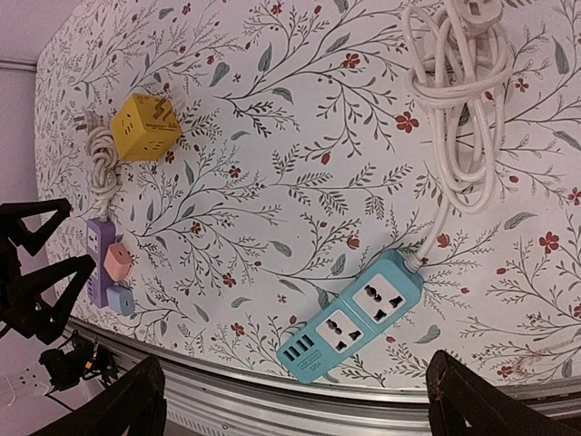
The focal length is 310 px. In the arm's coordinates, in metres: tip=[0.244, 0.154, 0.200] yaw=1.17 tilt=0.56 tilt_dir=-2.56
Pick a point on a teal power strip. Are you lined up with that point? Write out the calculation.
Teal power strip: at (386, 291)
Going straight down, the gripper lands at: (389, 255)
Offset right in the picture ≈ 0.001 m
Offset up in the picture ≈ -0.028 m
Picture right, in the arm's axes = (cos(yaw), sin(yaw)) = (cos(1.17), sin(1.17)) = (0.390, 0.921)
Picture up, in the arm's axes = (-sin(yaw), cos(yaw)) = (-0.921, 0.390)
Move = offset right · picture right + offset up · picture up = 0.001 · (0.390, 0.921) + (-0.028) · (-0.921, 0.390) = (0.026, -0.010) m
New position = tip + move = (0.244, 0.154) + (0.026, -0.010) = (0.270, 0.144) m
Length of the move = √(0.026² + (-0.010)²) = 0.028 m
Lined up (within 0.02 m)? 0.028 ≥ 0.02, so no
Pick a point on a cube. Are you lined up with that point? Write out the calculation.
Cube: at (146, 129)
Going straight down, the gripper lands at: (389, 255)
Offset right in the picture ≈ -0.242 m
Offset up in the picture ≈ 0.121 m
Picture right, in the arm's axes = (cos(yaw), sin(yaw)) = (cos(1.17), sin(1.17)) = (0.390, 0.921)
Picture up, in the arm's axes = (-sin(yaw), cos(yaw)) = (-0.921, 0.390)
Move = offset right · picture right + offset up · picture up = -0.242 · (0.390, 0.921) + 0.121 · (-0.921, 0.390) = (-0.206, -0.176) m
New position = tip + move = (0.244, 0.154) + (-0.206, -0.176) = (0.038, -0.022) m
Length of the move = √((-0.206)² + (-0.176)²) = 0.271 m
Lined up (within 0.02 m)? 0.271 ≥ 0.02, so no
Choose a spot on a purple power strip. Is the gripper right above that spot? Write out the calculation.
Purple power strip: at (100, 232)
Going straight down, the gripper lands at: (389, 255)
Offset right in the picture ≈ -0.413 m
Offset up in the picture ≈ -0.008 m (measured parallel to the ground, though from here the point appears above the landing spot)
Picture right, in the arm's axes = (cos(yaw), sin(yaw)) = (cos(1.17), sin(1.17)) = (0.390, 0.921)
Picture up, in the arm's axes = (-sin(yaw), cos(yaw)) = (-0.921, 0.390)
Move = offset right · picture right + offset up · picture up = -0.413 · (0.390, 0.921) + (-0.008) · (-0.921, 0.390) = (-0.154, -0.383) m
New position = tip + move = (0.244, 0.154) + (-0.154, -0.383) = (0.090, -0.229) m
Length of the move = √((-0.154)² + (-0.383)²) = 0.413 m
Lined up (within 0.02 m)? 0.413 ≥ 0.02, so no
